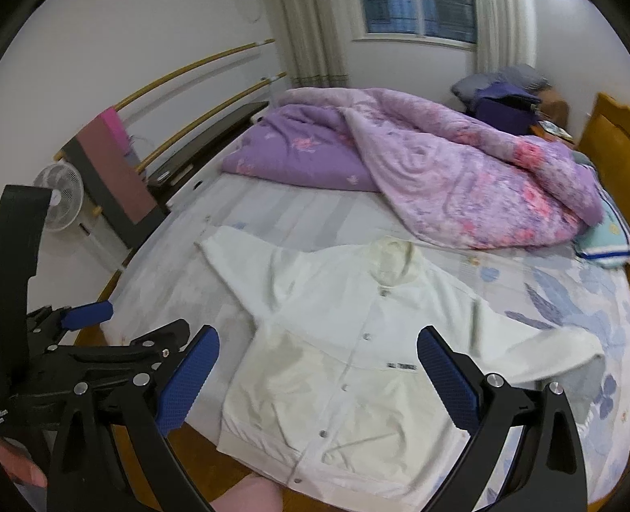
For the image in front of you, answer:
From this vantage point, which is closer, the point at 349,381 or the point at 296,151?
the point at 349,381

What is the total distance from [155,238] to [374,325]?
96.3cm

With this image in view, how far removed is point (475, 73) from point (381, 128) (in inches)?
95.03

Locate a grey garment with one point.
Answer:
(576, 384)

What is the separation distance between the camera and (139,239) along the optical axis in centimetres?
150.8

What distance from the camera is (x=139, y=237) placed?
151.2 centimetres

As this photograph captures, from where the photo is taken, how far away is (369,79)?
8.346 feet

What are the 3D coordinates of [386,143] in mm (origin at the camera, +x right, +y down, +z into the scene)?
(256, -406, 811)

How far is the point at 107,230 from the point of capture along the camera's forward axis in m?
1.483

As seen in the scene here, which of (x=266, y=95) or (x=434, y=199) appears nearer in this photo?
(x=434, y=199)

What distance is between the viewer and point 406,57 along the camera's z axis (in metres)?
2.131

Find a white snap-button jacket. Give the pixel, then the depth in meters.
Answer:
[345,352], 0.534 meters

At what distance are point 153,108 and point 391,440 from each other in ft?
8.344

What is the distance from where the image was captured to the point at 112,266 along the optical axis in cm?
159.8

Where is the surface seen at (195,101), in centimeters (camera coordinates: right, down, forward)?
(-116.2, -150.4, 189.4)

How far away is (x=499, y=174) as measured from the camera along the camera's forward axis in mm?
619

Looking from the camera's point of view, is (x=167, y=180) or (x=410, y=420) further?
(x=167, y=180)

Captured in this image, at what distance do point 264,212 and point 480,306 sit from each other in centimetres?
77.6

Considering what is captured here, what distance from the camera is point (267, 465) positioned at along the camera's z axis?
0.391 m
